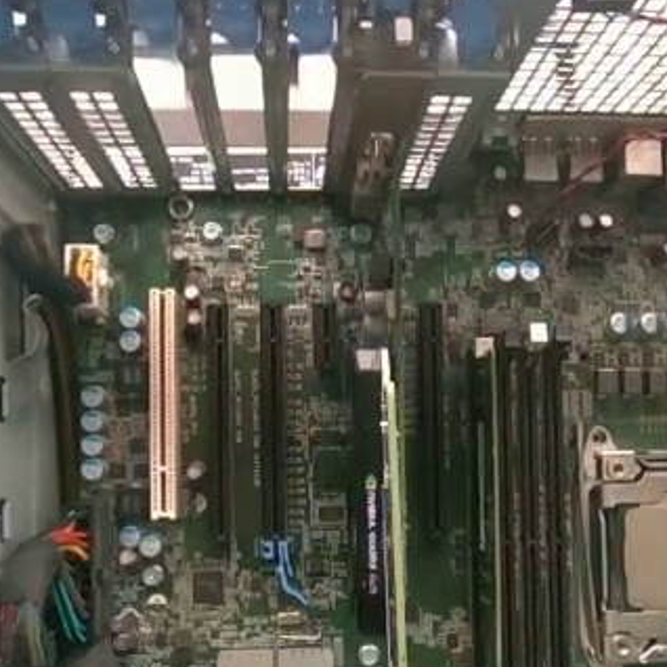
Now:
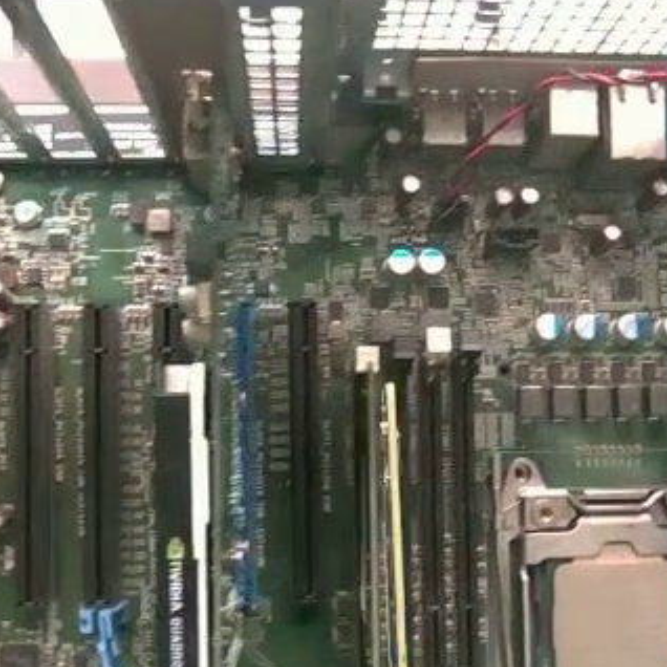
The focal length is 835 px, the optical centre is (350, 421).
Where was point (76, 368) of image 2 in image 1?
[252, 354]
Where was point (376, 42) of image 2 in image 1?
[498, 106]
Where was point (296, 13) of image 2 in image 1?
[468, 100]
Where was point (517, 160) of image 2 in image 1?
[595, 192]
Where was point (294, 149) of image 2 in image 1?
[425, 185]
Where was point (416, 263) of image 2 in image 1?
[517, 272]
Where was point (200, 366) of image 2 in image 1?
[385, 351]
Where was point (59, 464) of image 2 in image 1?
[239, 430]
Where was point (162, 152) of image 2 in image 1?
[319, 185]
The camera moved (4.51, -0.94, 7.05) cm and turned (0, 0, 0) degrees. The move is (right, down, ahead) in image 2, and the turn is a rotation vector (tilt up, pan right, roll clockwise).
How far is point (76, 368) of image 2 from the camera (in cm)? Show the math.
In image 1: (252, 354)
Lens distortion: small
With the camera's turn undone = (252, 354) rotated by (0, 0, 0) degrees = (252, 354)
Disparity in x = 252 - 76 = 176 px
Pixels from centre = 252 - 350 = -98 px
Depth = (focal length * move right - pixels from centre * move ahead) / disparity = (835 * 4.51 - (-98) * 7.05) / 176 = (3765.85 - (-690.9)) / 176 = 4456.75 / 176 = 25.3 cm
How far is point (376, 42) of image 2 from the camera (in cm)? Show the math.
In image 1: (498, 106)
Lens distortion: small
With the camera's turn undone = (498, 106) rotated by (0, 0, 0) degrees = (498, 106)
Disparity in x = 498 - 376 = 122 px
Pixels from centre = 498 - 350 = 148 px
Depth = (focal length * move right - pixels from centre * move ahead) / disparity = (835 * 4.51 - 148 * 7.05) / 122 = (3765.85 - 1043.4) / 122 = 2722.45 / 122 = 22.3 cm
